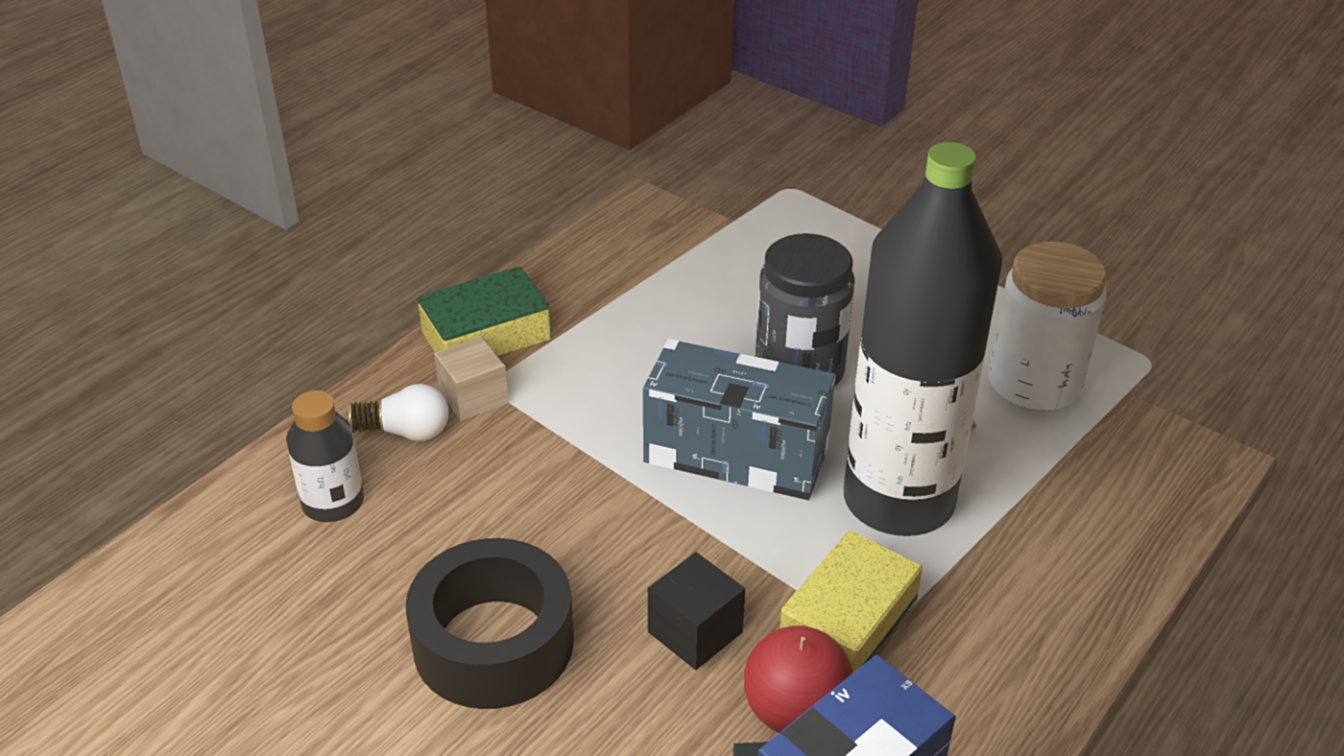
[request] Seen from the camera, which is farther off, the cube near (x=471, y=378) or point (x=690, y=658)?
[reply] The cube near (x=471, y=378)
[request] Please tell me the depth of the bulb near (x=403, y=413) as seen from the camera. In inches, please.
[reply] 45.9 inches
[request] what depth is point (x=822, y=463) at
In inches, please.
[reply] 46.3 inches
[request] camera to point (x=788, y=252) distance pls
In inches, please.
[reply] 46.8 inches
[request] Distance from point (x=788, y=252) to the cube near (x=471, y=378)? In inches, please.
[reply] 10.8 inches
